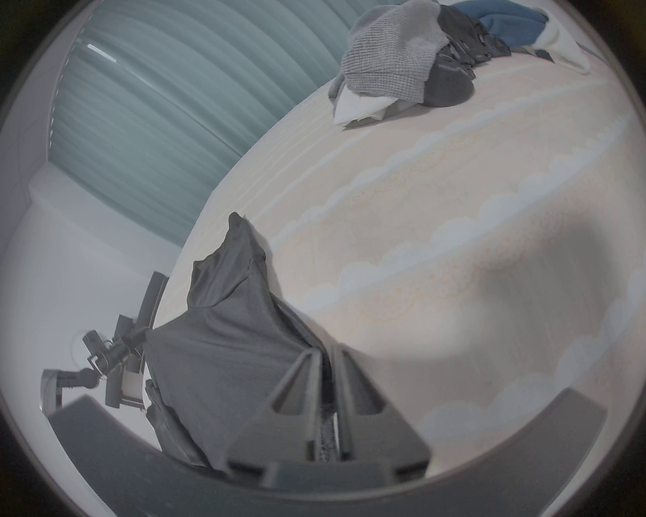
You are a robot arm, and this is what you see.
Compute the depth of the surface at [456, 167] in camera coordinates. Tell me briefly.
The surface at [456, 167] is at a depth of 8.5 cm.

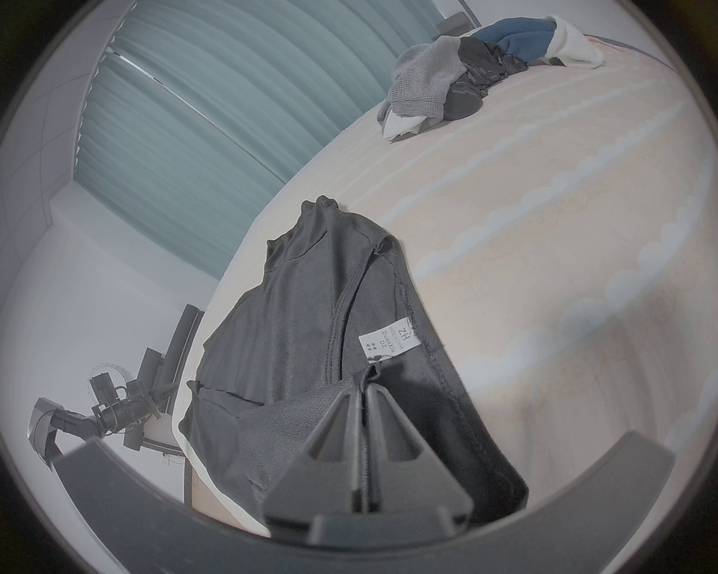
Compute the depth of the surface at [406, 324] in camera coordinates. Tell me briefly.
The surface at [406, 324] is at a depth of 11.1 cm.

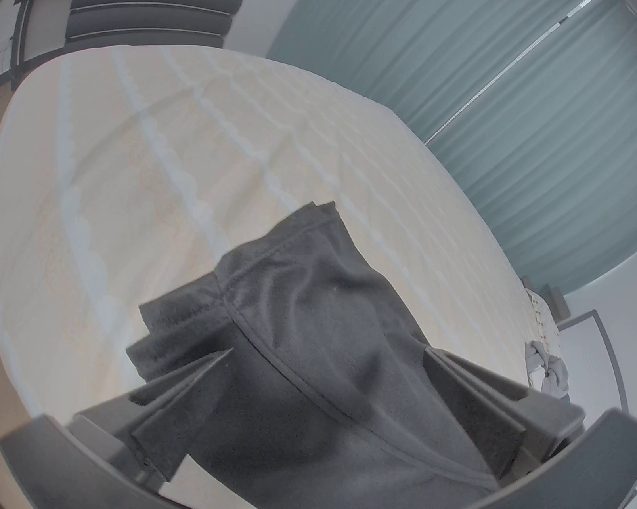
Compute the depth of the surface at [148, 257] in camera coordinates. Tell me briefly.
The surface at [148, 257] is at a depth of 9.7 cm.

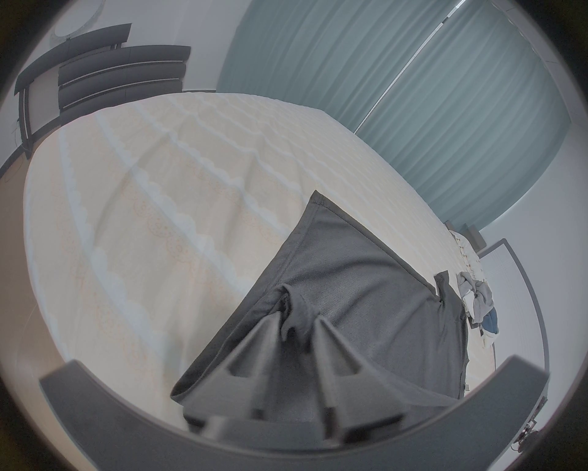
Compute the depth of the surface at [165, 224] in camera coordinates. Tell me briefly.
The surface at [165, 224] is at a depth of 11.6 cm.

